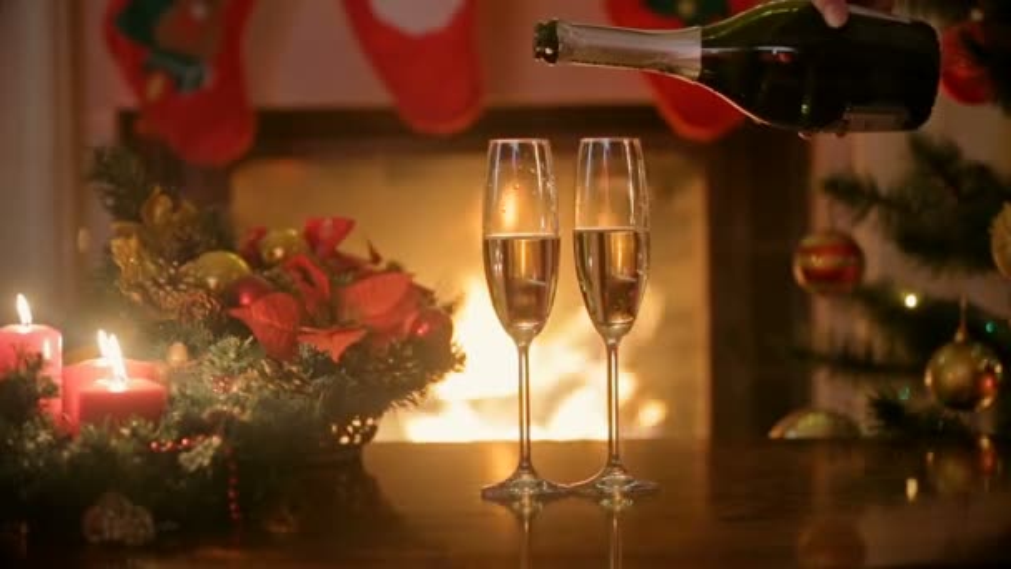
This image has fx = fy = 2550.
(1) The champagne flute at x=612, y=272 — how long is it?
(A) 13 cm
(B) 8 cm
(C) 35 cm
(D) 21 cm
Solution: (D) 21 cm
(2) The red ornament ball at x=965, y=65 — how long is it?
(A) 7 cm
(B) 1 cm
(C) 2 cm
(D) 4 cm
Solution: (A) 7 cm
(3) Judging by the image, how wide do you think the red candle at x=103, y=386 is?
(A) 3 cm
(B) 6 cm
Solution: (B) 6 cm
(4) Let's figure out how wide the gold bauble on tree at x=965, y=373 is.
(A) 4 cm
(B) 6 cm
Solution: (B) 6 cm
(5) Compare the champagne flute at x=612, y=272 with the red ornament ball at x=965, y=65: which one is closer to the camera?
(A) the champagne flute
(B) the red ornament ball
Solution: (A) the champagne flute
(6) the depth at the lit candle at x=93, y=375?
(A) 720 cm
(B) 433 cm
(C) 156 cm
(D) 260 cm
Solution: (C) 156 cm
